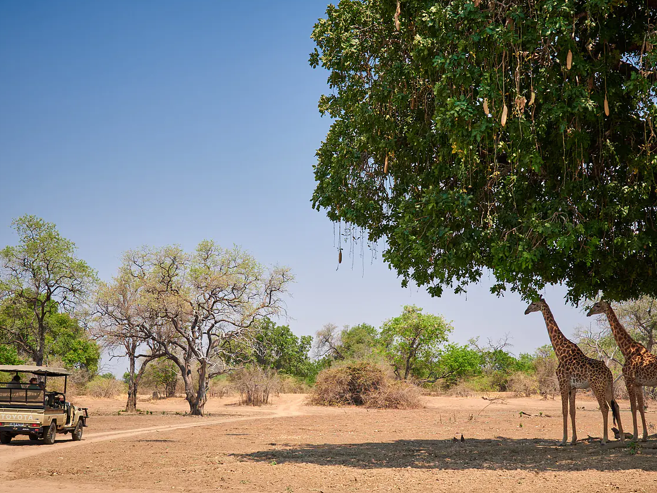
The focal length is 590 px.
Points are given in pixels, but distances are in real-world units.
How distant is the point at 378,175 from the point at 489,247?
3625 millimetres

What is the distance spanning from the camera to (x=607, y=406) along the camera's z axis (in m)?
14.7

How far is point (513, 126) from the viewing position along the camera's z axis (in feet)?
34.9

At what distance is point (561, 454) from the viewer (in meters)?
14.0

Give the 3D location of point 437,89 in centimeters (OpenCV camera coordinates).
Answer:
(202, -291, 1101)

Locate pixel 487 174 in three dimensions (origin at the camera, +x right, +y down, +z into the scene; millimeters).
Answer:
(3169, -1433, 11876)

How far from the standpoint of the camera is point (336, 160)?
14.2m

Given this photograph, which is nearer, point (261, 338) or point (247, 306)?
point (247, 306)

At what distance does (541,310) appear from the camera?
16.8 m

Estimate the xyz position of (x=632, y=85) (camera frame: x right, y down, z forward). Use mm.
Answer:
(5104, -2694, 9976)

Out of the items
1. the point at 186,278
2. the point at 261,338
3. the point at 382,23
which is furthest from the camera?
the point at 261,338

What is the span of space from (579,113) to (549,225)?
205 centimetres

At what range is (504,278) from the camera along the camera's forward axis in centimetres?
1141

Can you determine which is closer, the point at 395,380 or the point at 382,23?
the point at 382,23

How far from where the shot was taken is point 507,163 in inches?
508

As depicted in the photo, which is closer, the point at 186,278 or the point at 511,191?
the point at 511,191

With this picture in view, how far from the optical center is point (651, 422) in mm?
22948

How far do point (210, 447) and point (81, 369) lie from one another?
4038 cm

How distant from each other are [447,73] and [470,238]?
3.31 m

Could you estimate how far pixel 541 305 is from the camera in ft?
54.8

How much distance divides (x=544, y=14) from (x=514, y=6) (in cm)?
77

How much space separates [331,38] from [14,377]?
1499 centimetres

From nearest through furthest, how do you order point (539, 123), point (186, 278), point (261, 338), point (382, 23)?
point (539, 123)
point (382, 23)
point (186, 278)
point (261, 338)
